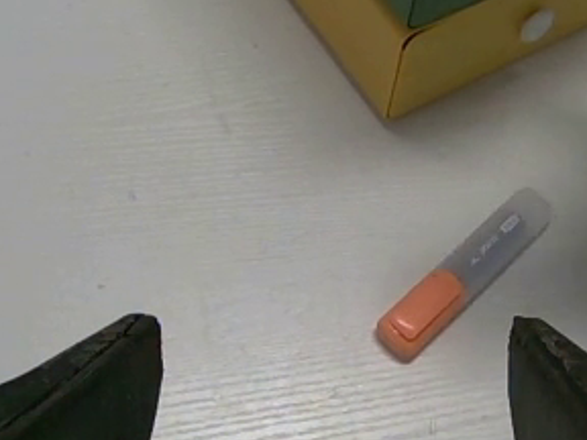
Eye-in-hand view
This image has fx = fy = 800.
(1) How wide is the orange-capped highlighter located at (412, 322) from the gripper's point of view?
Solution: 24 millimeters
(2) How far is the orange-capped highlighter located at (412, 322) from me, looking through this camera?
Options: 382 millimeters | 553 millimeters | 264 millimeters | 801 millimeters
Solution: 382 millimeters
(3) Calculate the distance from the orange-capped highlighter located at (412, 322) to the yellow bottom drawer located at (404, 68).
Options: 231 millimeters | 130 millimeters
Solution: 130 millimeters
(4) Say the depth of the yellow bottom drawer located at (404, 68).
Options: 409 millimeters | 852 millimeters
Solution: 409 millimeters
